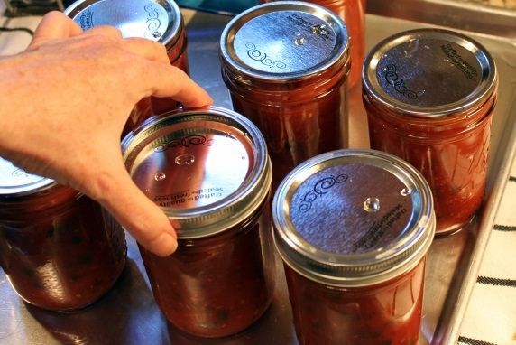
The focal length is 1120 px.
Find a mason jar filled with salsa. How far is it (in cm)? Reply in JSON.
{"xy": [207, 218], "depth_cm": 61.1}
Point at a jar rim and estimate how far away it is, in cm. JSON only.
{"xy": [354, 261], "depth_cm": 58.1}
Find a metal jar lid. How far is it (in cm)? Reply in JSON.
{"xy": [354, 217], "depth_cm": 60.6}
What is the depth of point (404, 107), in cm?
66.1
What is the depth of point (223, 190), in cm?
63.5
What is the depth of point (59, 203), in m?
0.652
